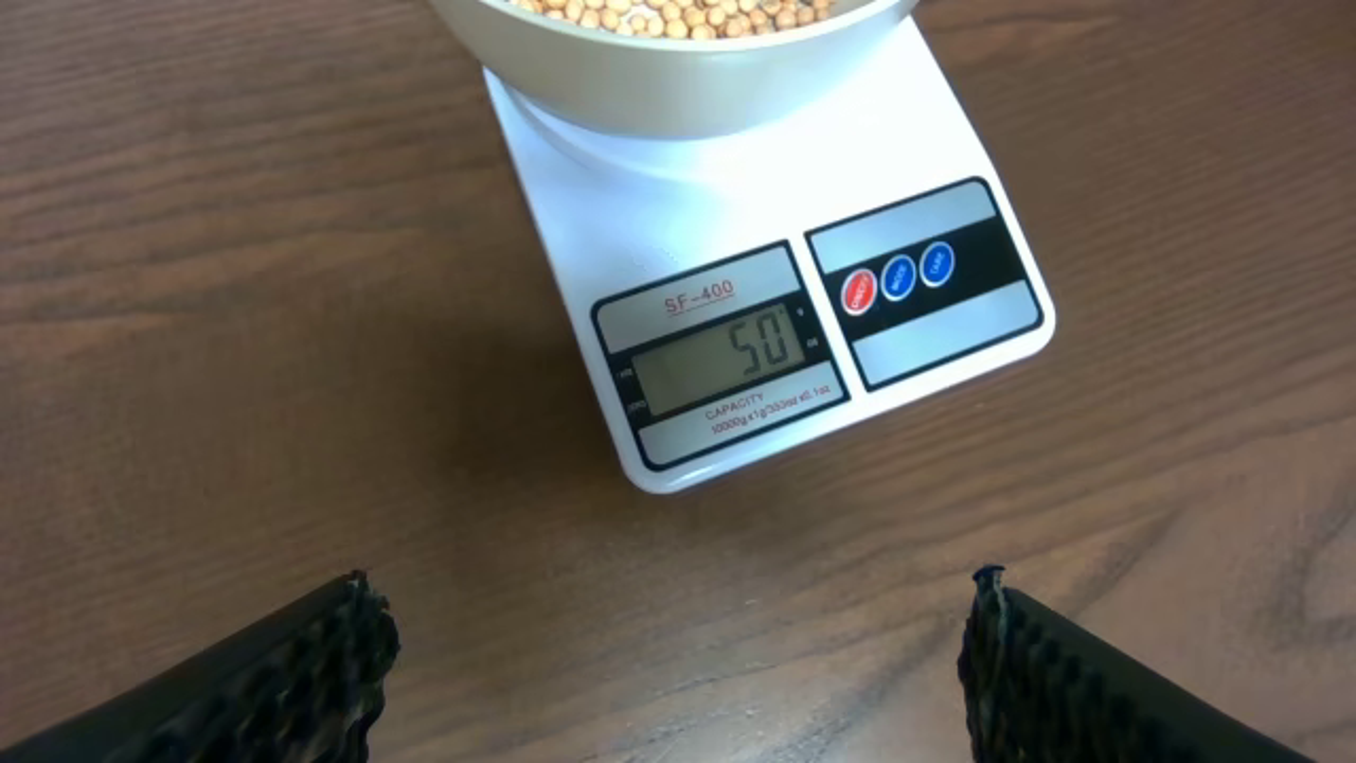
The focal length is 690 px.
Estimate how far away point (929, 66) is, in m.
0.24
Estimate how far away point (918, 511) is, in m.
0.22
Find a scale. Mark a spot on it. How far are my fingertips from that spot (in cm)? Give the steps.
Where the fingertips would meet: at (676, 626), depth ≈ 9.5 cm
Scale: at (793, 265), depth ≈ 22.1 cm
Forward = object depth - fingertip depth = 22.1 - 9.5 = 12.6 cm
Right of the fingertips ≈ 3.6 cm
Down from the fingertips ≈ -7.1 cm
Distance = √(forward² + right² + down²) = √(12.6² + 3.6² + (-7.1)²) = 14.9 cm
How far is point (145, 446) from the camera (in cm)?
21.4
